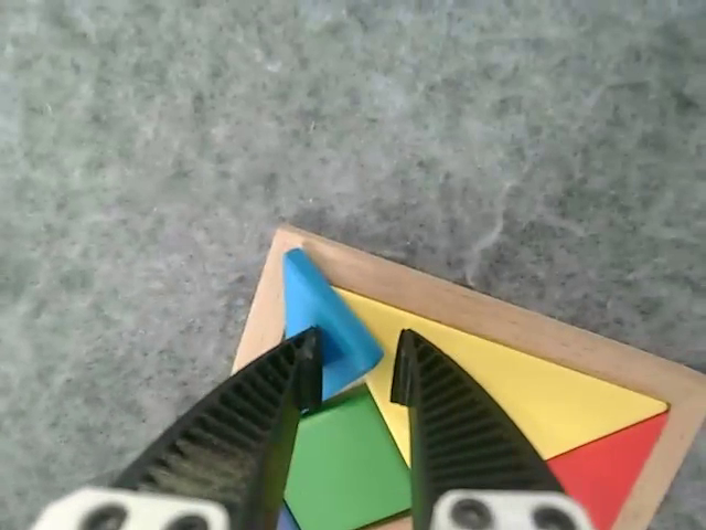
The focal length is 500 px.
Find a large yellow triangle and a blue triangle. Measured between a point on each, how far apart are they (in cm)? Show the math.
Large yellow triangle: pixel (563, 407), depth ≈ 13.4 cm
Blue triangle: pixel (312, 304), depth ≈ 13.1 cm
Gap in the image plane ≈ 7.2 cm
Depth gap = 13.4 - 13.1 = 0.3 cm
Total distance = √(gap in the image plane² + depth gap²) = √(7.2² + 0.3²) = 7.2 cm
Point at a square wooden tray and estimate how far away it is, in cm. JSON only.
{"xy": [388, 282], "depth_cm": 13.4}
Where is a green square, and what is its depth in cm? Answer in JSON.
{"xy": [349, 474], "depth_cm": 14.4}
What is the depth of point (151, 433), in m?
0.156
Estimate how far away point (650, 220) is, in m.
0.134
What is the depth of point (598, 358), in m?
0.132
